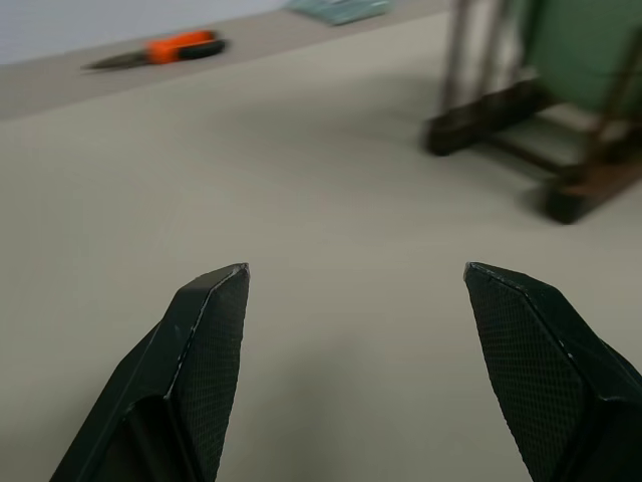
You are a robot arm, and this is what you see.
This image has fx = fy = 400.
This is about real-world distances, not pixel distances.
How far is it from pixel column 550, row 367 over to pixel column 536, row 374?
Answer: About 0.5 cm.
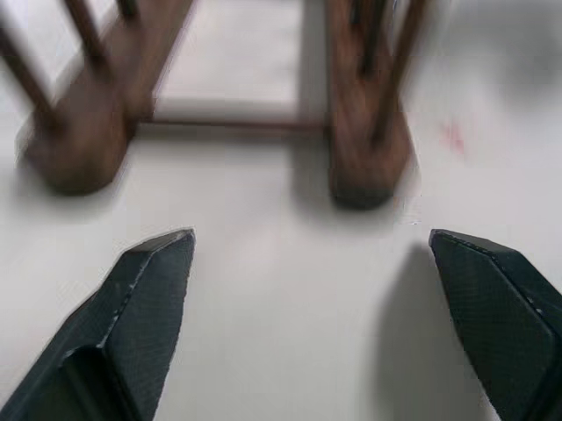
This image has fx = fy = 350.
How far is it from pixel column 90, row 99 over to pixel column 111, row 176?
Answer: About 2.8 cm.
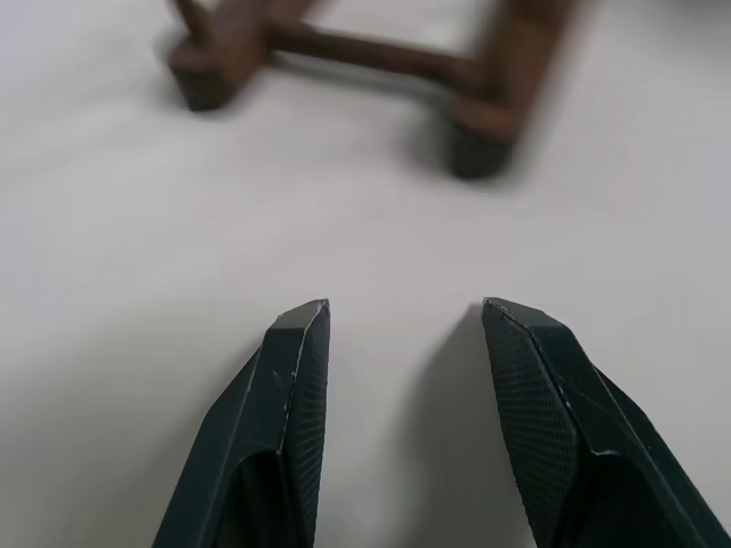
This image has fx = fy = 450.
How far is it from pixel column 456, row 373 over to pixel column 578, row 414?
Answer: About 3.5 cm.
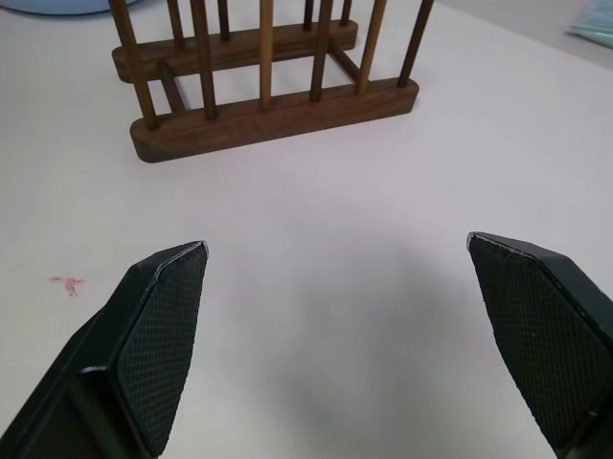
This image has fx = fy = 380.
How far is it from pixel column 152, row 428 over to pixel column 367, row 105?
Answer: About 25.3 cm.
